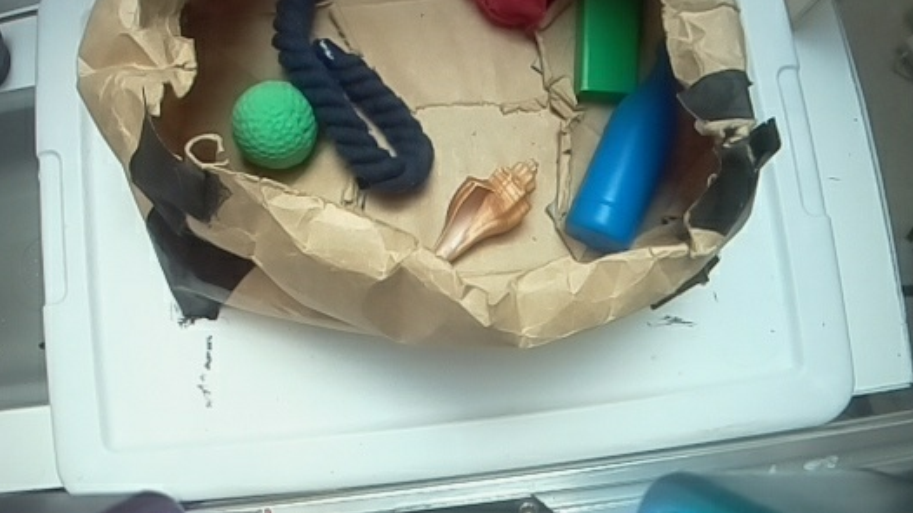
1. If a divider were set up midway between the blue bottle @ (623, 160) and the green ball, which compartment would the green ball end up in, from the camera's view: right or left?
left
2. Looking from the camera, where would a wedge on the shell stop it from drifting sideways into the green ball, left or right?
left
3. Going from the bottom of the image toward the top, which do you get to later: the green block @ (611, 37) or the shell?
the green block
